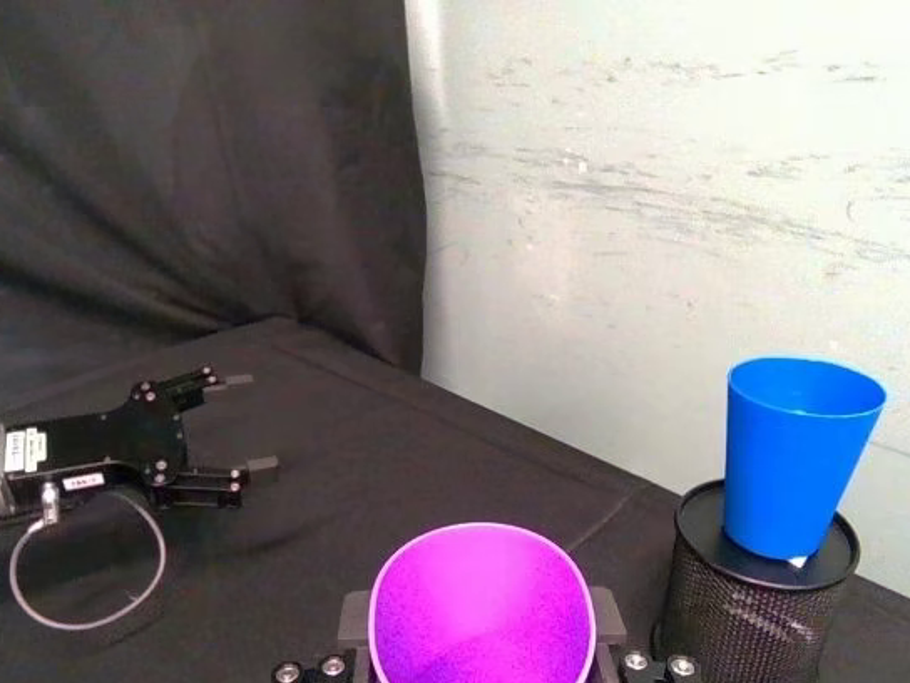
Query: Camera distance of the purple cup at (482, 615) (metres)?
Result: 0.173
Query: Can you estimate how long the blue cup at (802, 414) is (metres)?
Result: 0.093
